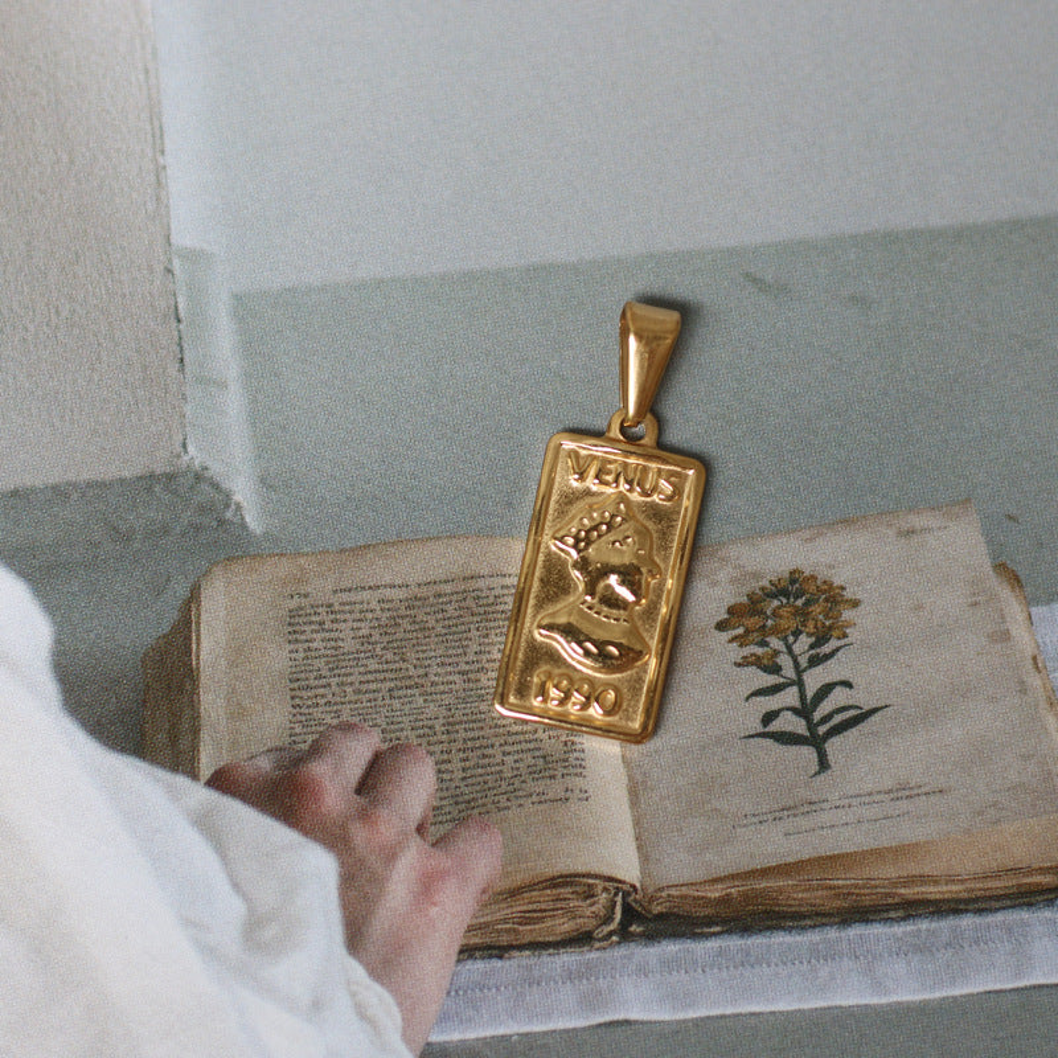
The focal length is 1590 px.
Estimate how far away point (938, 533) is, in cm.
12.4
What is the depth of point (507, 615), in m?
0.124
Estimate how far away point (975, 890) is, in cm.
11.7
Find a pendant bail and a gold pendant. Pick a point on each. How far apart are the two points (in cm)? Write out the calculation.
Pendant bail: pixel (644, 356), depth ≈ 13.0 cm
Gold pendant: pixel (606, 560), depth ≈ 12.6 cm
Difference across the image ≈ 1.7 cm
Depth difference = 13.0 − 12.6 = 0.4 cm
Total distance = √(difference across the image² + depth difference²) = √(1.7² + 0.4²) = 1.7 cm
